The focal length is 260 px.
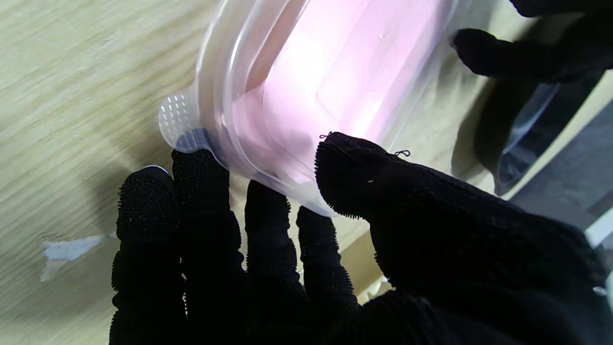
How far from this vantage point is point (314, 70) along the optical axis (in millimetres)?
131

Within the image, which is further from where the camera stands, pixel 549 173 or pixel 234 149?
pixel 549 173

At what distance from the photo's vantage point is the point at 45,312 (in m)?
0.125

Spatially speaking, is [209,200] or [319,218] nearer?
[209,200]

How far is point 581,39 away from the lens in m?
0.120

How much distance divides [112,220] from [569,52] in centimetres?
23.1

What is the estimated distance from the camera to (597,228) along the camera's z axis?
0.471 m

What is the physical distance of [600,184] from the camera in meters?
0.518

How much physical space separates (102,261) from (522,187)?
741mm

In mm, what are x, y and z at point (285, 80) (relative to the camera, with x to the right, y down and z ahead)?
(-6, -45, 124)

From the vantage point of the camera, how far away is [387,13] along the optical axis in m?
0.140

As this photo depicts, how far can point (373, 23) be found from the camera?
0.138m

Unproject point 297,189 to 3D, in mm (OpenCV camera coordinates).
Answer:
(0, 8, 135)

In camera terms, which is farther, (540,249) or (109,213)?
(109,213)

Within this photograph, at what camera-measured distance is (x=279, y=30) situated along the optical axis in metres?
0.113

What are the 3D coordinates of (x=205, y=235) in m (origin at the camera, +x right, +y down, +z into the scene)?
(-0.033, 0.022, 0.095)

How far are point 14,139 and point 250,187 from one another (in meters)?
0.087

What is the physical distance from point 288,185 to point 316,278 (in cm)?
4.6

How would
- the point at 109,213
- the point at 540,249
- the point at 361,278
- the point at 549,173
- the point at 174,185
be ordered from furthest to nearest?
the point at 549,173, the point at 361,278, the point at 109,213, the point at 174,185, the point at 540,249

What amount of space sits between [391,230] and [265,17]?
97 millimetres

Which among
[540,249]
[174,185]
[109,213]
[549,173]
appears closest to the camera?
[540,249]

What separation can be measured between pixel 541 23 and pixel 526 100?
0.249 feet

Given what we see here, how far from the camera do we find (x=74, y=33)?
8.0 cm
